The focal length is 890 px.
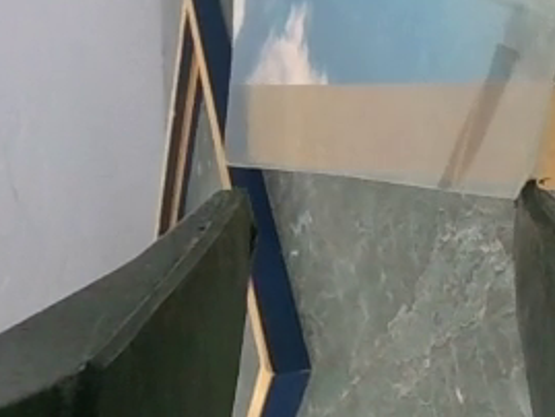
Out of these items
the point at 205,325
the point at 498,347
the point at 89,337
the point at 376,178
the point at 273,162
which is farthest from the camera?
the point at 273,162

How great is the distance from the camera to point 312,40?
0.403 metres

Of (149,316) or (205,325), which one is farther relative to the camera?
(205,325)

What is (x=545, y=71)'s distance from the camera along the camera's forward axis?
0.214 m

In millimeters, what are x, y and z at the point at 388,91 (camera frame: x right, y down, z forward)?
(40, -42, 317)

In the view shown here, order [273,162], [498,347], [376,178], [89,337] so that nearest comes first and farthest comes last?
[89,337] < [498,347] < [376,178] < [273,162]

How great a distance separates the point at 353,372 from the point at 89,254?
62.6 centimetres

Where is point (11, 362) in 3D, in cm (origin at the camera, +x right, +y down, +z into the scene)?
(-2.3, 1.3, 8.2)

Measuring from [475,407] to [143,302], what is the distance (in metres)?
0.193

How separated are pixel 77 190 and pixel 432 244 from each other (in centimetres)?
71.9

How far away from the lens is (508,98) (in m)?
0.233

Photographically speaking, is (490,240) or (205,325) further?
(490,240)

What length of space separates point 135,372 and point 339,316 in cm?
30.9

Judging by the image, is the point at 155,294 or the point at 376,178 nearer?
the point at 155,294

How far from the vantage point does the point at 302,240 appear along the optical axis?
0.444m

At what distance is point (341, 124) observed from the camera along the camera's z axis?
1.211 ft

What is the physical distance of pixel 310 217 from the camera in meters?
0.428

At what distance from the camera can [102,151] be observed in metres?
0.976

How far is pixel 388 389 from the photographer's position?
339mm

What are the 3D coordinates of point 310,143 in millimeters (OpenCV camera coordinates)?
(16, -30, 409)

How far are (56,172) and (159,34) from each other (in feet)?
0.607

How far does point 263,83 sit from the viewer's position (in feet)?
1.597

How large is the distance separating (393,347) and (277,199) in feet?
0.566
